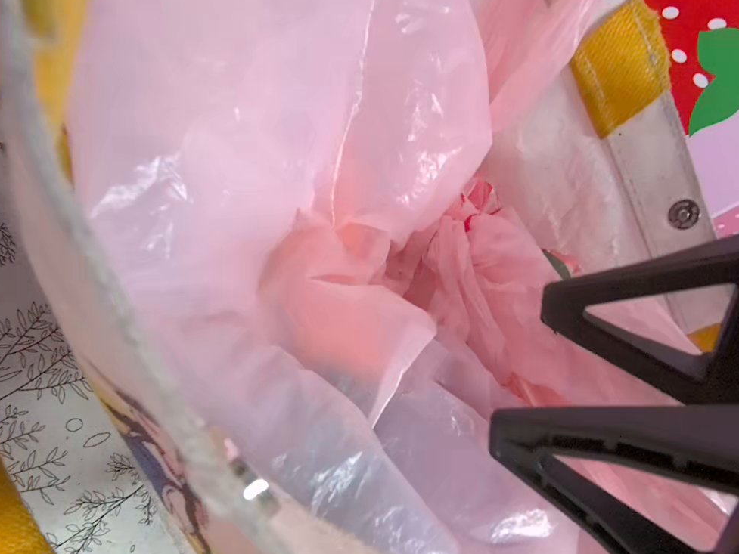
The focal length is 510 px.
For this photo, is the point at x=268, y=1 or the point at x=36, y=496 closer to the camera? The point at x=268, y=1
The point at x=393, y=125 is how far from the camera? About 17 centimetres
How far apart are the point at x=175, y=48 and the point at x=393, y=125 in real space, point to point? About 7 centimetres
